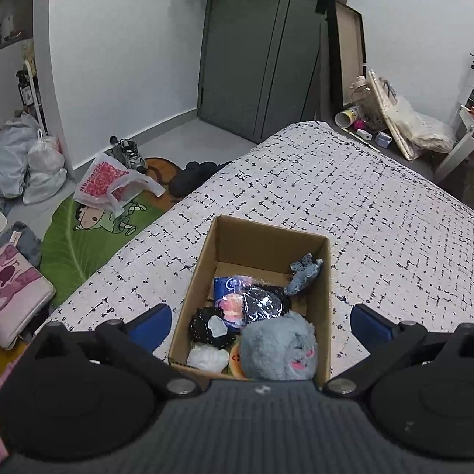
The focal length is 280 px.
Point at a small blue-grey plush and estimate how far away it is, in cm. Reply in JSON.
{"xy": [278, 348], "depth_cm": 24.9}
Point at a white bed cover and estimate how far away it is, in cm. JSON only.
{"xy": [413, 253], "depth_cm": 48.0}
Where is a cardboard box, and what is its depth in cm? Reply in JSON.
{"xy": [237, 246], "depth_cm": 38.7}
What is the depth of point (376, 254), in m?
0.467
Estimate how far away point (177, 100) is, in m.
1.435
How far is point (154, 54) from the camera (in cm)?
107.6
